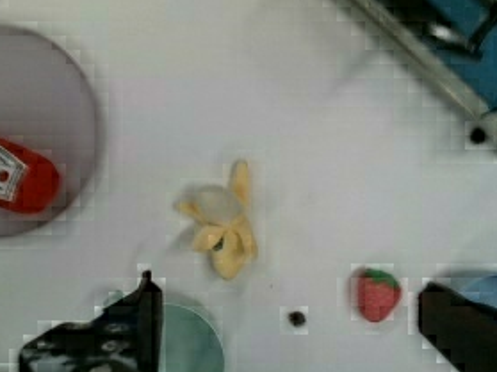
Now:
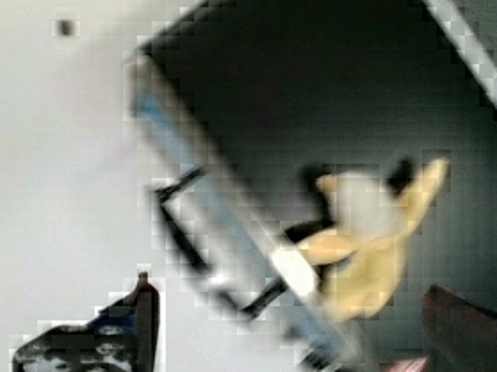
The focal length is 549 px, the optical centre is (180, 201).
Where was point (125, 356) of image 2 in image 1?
on the gripper
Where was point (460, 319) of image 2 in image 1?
on the gripper
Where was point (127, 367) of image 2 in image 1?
on the gripper
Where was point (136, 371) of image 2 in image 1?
on the gripper
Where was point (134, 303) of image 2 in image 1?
on the gripper
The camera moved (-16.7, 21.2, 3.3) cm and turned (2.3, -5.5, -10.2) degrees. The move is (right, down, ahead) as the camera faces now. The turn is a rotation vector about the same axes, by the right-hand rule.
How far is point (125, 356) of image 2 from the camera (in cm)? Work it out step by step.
Same point in image 1: it moves with the camera, so can't triangulate
Depth ≈ 11.3 cm
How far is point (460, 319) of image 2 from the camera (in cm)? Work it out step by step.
Same point in image 1: it moves with the camera, so can't triangulate
Depth ≈ 15.1 cm
